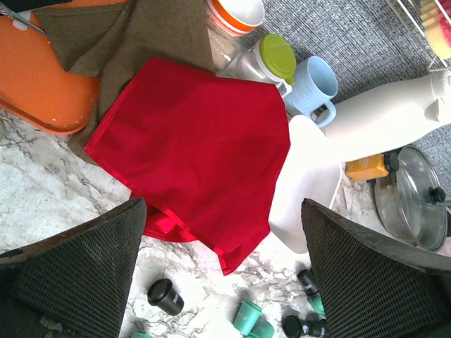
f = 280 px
Within the frame, could more equal-width items be lined up side by side to the left of the blue mug than to its right?
a: no
b: yes
b
After mirroring the image top-to-bottom, on which side of the gripper, left or right, would the blue mug sit?
a: right
b: left
a
Was the camera aimed too far right to have the orange tray at (53, 98) centred?
a: yes
b: no
a
